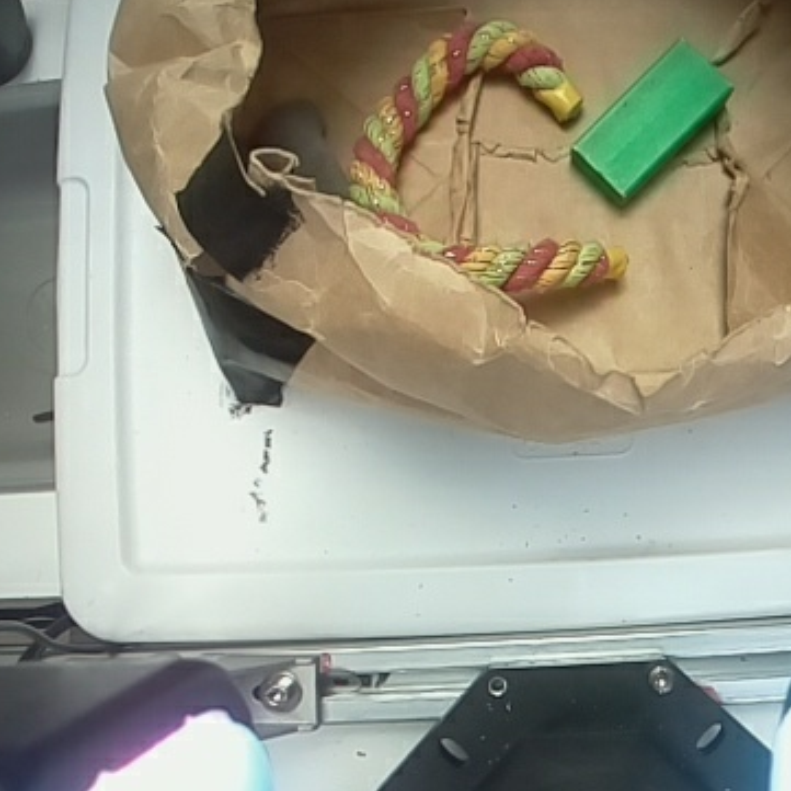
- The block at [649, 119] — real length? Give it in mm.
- 64 mm
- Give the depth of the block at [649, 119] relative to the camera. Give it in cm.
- 27.1 cm
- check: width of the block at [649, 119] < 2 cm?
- No
